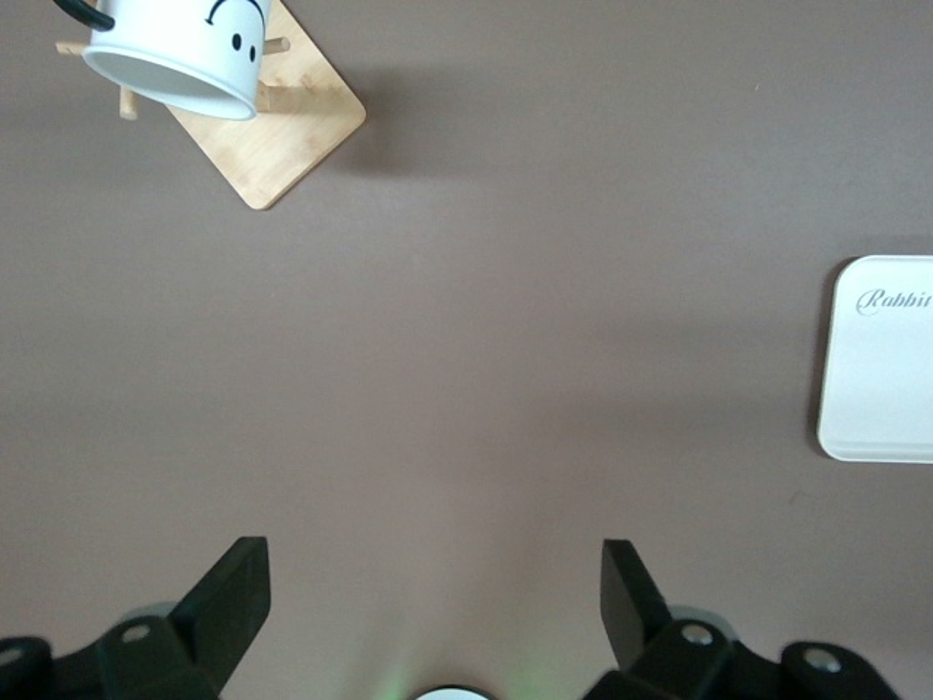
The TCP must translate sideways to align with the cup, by 14.9 centimetres left.
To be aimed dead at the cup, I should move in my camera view up.
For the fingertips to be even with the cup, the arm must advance 16.3 centimetres.
